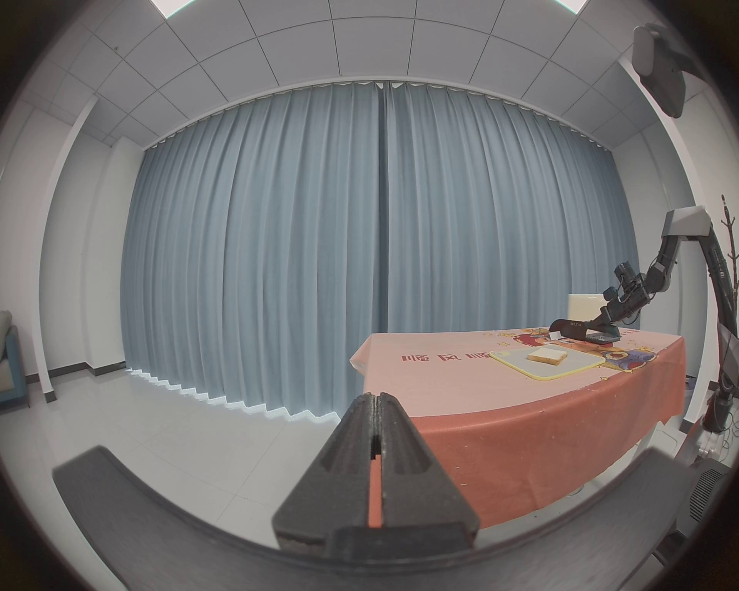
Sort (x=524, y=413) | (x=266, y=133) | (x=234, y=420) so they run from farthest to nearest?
(x=266, y=133), (x=234, y=420), (x=524, y=413)

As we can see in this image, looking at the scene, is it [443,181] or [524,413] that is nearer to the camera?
[524,413]

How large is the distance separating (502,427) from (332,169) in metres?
1.604

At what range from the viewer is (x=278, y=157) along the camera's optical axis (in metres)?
1.302

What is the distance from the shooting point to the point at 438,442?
0.194 metres

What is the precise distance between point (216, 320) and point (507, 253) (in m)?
2.283

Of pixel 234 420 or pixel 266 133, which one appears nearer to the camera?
pixel 234 420

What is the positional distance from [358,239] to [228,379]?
4.902 feet

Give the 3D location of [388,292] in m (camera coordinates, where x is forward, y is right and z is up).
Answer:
(1.269, 0.128, 0.027)

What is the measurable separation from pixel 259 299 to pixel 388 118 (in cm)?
168.5

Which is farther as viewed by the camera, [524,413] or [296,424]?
[296,424]

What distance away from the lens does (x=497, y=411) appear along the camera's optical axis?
21.7 cm

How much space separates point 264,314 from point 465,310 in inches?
55.69

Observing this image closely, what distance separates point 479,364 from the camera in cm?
39.7

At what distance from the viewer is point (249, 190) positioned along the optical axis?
133.0 centimetres

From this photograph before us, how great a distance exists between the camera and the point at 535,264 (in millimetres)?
1262

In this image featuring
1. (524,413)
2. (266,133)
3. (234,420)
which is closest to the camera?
(524,413)

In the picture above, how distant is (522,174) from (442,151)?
0.715 meters

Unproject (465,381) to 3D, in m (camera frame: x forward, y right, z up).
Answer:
(0.324, 0.175, -0.153)

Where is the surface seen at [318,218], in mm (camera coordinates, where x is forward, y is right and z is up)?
(1299, -336, 533)

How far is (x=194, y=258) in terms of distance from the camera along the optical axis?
4.459ft

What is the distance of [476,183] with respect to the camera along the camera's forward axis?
1.266m

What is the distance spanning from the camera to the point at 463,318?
1.293 meters
